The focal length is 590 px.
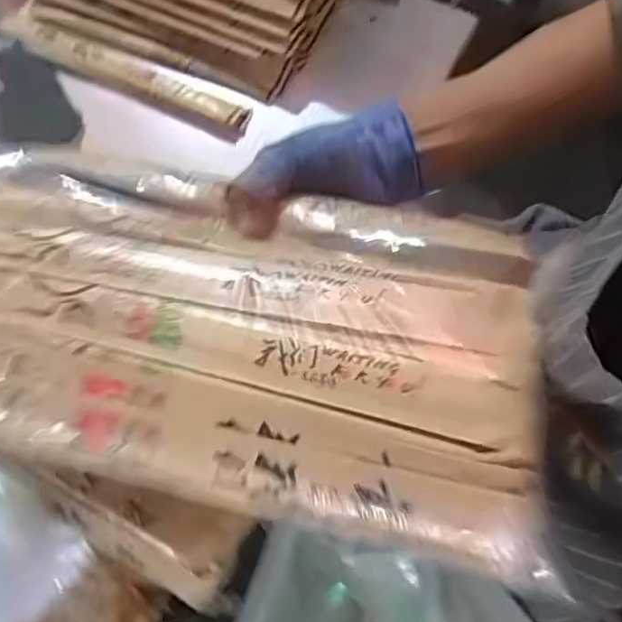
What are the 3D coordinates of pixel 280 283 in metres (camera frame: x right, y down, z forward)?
(-0.013, -0.011, 0.246)

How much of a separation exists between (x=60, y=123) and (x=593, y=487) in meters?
0.534

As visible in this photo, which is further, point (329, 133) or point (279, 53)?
point (279, 53)

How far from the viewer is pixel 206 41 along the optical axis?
1.935ft

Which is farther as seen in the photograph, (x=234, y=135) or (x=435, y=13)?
(x=435, y=13)

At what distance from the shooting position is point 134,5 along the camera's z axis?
60.7 cm

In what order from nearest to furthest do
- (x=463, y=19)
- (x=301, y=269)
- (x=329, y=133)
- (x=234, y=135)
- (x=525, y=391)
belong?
(x=525, y=391)
(x=301, y=269)
(x=329, y=133)
(x=234, y=135)
(x=463, y=19)

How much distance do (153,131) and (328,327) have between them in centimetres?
42.5

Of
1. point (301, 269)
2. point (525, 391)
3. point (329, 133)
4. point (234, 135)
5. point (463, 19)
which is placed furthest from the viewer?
point (463, 19)

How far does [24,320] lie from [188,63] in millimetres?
436

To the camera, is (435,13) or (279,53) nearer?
(279,53)

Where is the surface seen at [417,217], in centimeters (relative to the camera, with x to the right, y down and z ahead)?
(5.4, -4.7, 30.7)

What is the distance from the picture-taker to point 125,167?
0.579m

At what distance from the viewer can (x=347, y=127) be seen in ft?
1.087

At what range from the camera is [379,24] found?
2.062ft

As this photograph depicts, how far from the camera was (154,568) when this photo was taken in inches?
15.13

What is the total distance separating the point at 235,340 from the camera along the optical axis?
0.760 ft

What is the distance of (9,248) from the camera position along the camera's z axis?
25.2 centimetres

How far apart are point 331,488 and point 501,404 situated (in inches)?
2.84

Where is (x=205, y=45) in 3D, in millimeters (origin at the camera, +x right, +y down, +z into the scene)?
(-104, -255, 591)

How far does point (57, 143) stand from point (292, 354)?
0.449 meters

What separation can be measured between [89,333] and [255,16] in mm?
441

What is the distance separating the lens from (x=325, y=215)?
0.306 meters
